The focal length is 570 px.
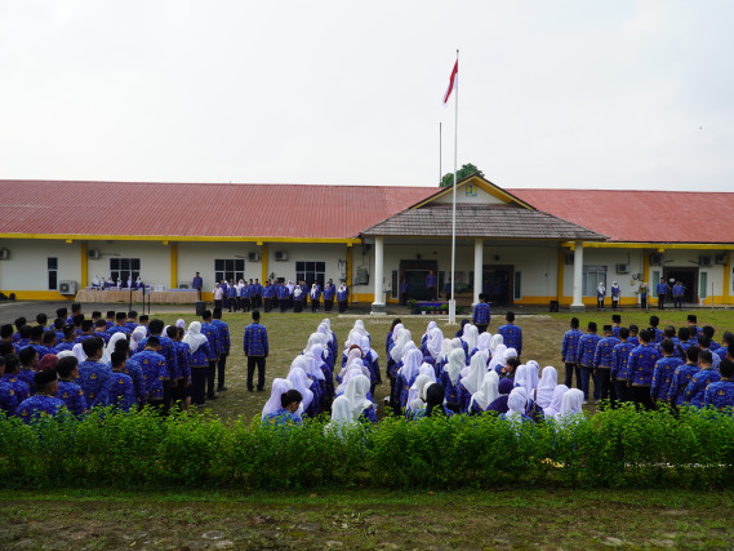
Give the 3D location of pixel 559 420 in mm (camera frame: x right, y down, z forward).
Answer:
(2122, 1594, 6275)

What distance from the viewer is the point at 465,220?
23123 millimetres

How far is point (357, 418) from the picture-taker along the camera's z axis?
19.1 ft

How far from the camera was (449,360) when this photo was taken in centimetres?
762

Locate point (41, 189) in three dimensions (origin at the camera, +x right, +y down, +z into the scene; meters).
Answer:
(-16.73, -4.45, 29.98)

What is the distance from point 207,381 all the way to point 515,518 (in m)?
6.88

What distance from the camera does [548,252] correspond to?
2584cm

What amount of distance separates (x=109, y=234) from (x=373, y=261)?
11436mm

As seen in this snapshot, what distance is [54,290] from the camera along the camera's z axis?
25744 mm

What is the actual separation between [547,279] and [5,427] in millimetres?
23619

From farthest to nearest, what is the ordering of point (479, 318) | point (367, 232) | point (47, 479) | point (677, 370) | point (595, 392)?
point (367, 232) > point (479, 318) > point (595, 392) > point (677, 370) > point (47, 479)

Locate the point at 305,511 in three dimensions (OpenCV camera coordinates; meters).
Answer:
(-0.54, 2.05, 5.00)

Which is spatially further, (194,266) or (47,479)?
(194,266)

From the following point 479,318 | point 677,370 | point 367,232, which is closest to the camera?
point 677,370

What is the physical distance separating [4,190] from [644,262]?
103 ft

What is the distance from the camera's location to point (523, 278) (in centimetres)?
2596

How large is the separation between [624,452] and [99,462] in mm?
5139

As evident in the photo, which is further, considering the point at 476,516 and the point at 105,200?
the point at 105,200

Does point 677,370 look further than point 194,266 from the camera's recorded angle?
No

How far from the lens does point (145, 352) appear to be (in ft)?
24.0

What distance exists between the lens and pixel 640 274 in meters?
25.9

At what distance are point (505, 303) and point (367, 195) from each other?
9753 millimetres

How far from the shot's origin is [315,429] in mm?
5609
